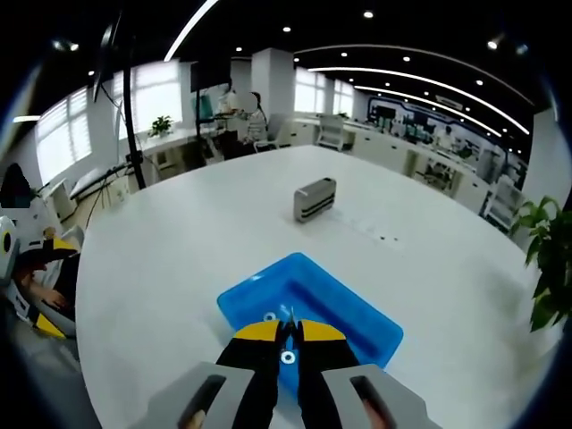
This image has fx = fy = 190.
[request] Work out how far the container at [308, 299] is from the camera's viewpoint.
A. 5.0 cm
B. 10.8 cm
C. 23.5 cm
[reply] C.
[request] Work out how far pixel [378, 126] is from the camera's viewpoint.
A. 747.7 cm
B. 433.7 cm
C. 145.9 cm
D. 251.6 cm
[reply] B.
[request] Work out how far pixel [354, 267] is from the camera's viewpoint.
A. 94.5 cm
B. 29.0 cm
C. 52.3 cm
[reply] B.
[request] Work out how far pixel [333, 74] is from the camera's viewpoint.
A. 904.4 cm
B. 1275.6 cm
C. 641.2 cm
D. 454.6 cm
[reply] D.
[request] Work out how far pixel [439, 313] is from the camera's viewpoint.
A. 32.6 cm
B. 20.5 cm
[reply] B.
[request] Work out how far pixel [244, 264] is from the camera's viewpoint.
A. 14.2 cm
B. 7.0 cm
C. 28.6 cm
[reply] C.
